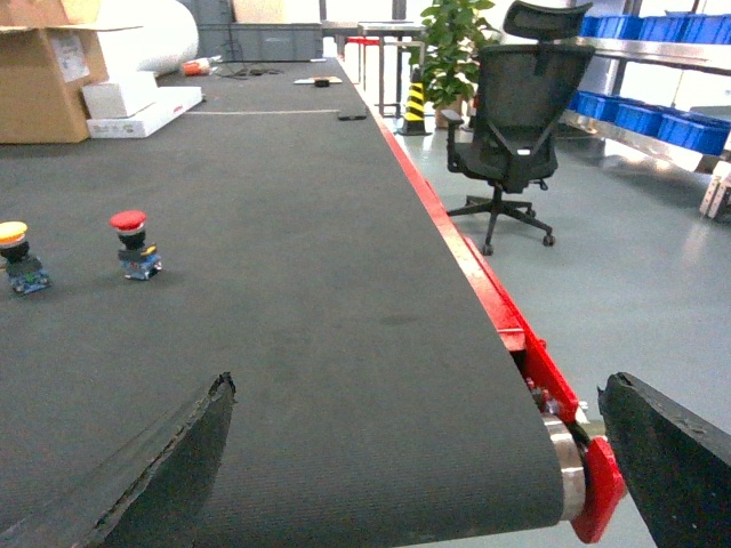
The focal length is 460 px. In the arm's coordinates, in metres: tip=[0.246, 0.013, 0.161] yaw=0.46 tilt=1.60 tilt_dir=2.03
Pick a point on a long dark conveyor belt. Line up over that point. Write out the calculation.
Long dark conveyor belt: at (287, 297)
Spot straight below the gripper: below the image
Offset right in the image: about -0.117 m
Offset up in the image: about 0.383 m
Image right, in the arm's axes = (cos(yaw), sin(yaw)) = (cos(0.46), sin(0.46)) = (0.896, 0.444)
Image up, in the arm's axes = (-sin(yaw), cos(yaw)) = (-0.444, 0.896)
Move = offset right * image right + offset up * image up = -0.117 * (0.896, 0.444) + 0.383 * (-0.444, 0.896) = (-0.275, 0.291) m
Goal = tip + move = (0.246, 0.013) + (-0.275, 0.291) = (-0.029, 0.304) m
Distance to move = sqrt((-0.275)^2 + 0.291^2) = 0.400 m
Already lined up (within 0.02 m)? 0.400 >= 0.02, so no
